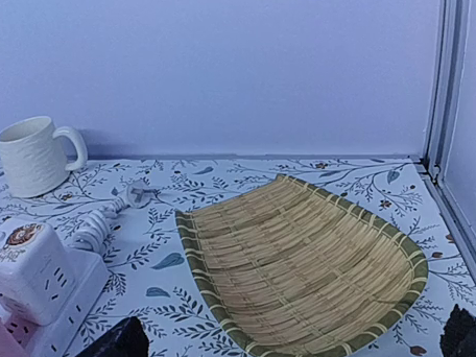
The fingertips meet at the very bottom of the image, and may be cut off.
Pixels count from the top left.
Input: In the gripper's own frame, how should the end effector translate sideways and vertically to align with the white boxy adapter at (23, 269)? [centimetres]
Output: Left 17.5 centimetres and down 5.5 centimetres.
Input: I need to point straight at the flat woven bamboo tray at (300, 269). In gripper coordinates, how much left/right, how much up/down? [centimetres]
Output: Right 0.7 centimetres and down 12.4 centimetres.
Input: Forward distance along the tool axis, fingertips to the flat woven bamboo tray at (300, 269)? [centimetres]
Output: About 16.3 centimetres.
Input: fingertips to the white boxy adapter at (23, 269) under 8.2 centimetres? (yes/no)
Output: No
